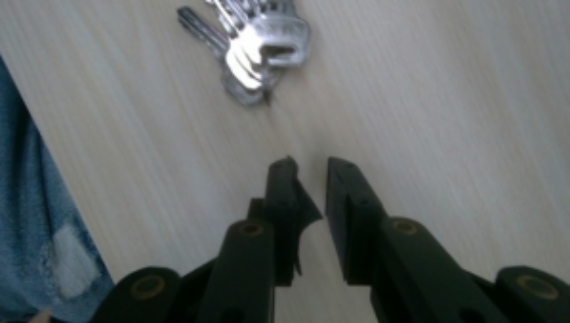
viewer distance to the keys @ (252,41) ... 12 cm.
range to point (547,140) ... 12 cm.
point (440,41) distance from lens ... 12 cm.
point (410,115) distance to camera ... 12 cm.
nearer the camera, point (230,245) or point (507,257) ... Point (230,245).
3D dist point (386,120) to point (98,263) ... 21 cm.
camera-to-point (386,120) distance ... 12 cm.
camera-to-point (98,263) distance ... 20 cm.
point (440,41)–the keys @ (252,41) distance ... 8 cm.
